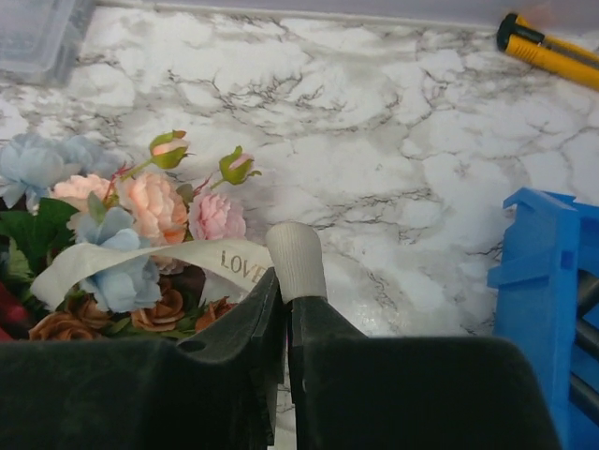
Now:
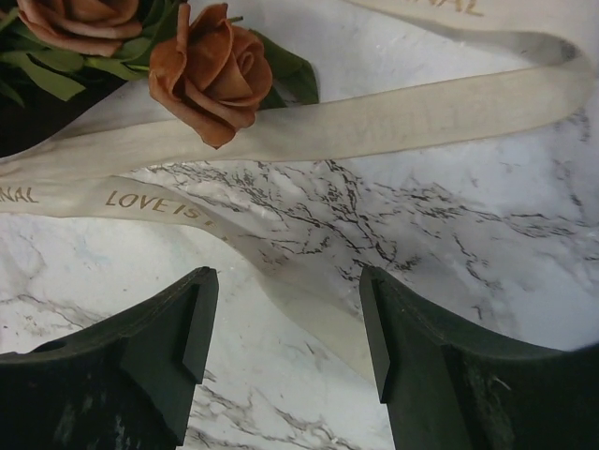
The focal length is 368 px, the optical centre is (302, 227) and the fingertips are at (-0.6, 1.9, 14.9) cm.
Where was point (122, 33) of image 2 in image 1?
[177, 317]
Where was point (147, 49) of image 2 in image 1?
[192, 322]
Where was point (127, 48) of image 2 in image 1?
[180, 323]
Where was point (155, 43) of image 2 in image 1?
[197, 319]
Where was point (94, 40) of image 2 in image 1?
[166, 324]
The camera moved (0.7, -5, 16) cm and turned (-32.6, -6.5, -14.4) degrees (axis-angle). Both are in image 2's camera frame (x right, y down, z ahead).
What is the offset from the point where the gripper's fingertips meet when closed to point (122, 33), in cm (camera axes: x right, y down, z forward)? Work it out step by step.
In image 1: (177, 317)
Lens distortion: small
Corrected for the turn = (177, 317) rotated by (32.6, 6.5, 14.4) degrees = (226, 74)
Parallax in x = 226 - 122 = 104 px
Pixels from centre = 226 - 302 = -76 px
Depth = (focal length × move right - pixels from centre × move ahead) / parallax = (368 × 0.7 - (-76) × 16) / 104 = (257.6 - (-1216)) / 104 = 1473.6 / 104 = 14.2 cm
Right of the camera ≈ -7.1 cm
Down from the camera ≈ -7.6 cm
From the fingertips = (right, down, depth) - fingertips = (-7.1, -7.6, 14.2) - (-0.6, 1.9, 14.9) = (-6.5, -9.5, -0.7) cm
Is that point where the fingertips would close? no
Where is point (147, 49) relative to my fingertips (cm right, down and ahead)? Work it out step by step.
In image 1: (192, 322)
Lens distortion: small
Corrected for the turn = (192, 322) rotated by (32.6, 6.5, 14.4) degrees = (240, 83)
Parallax in x = 240 - 147 = 93 px
Pixels from centre = 240 - 302 = -62 px
Depth = (focal length × move right - pixels from centre × move ahead) / parallax = (368 × 0.7 - (-62) × 16) / 93 = (257.6 - (-992)) / 93 = 1249.6 / 93 = 13.4 cm
Right of the camera = (x - centre x) × depth / focal length = (147 - 302) × 13.4 / 368 = -5.6 cm
Down from the camera = (y - centre y) × depth / focal length = (49 - 227) × 13.4 / 368 = -6.5 cm
From the fingertips = (right, down, depth) - fingertips = (-5.6, -6.5, 13.4) - (-0.6, 1.9, 14.9) = (-5.0, -8.4, -1.5) cm
Is that point where the fingertips would close? no
